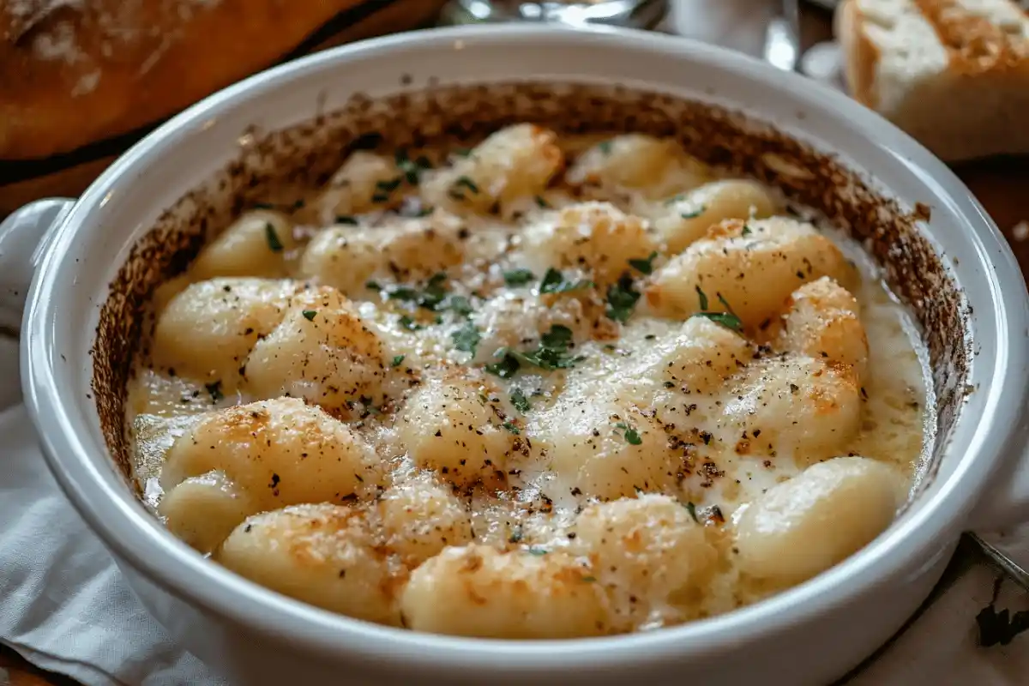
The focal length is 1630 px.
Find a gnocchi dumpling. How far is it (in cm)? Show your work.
Position in the image: (267, 458)
Edge pixels: (163, 468), (375, 452)
Apparent size = √((375 - 163)² + (468 - 452)²) = 213 px
Physical size ≈ 3.6 cm
Distance from the camera = focal length × physical size / apparent size = 1630 × 3.6 / 213 = 27.5 cm
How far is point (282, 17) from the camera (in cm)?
37.5
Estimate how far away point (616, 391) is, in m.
0.29
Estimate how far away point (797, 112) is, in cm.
33.9
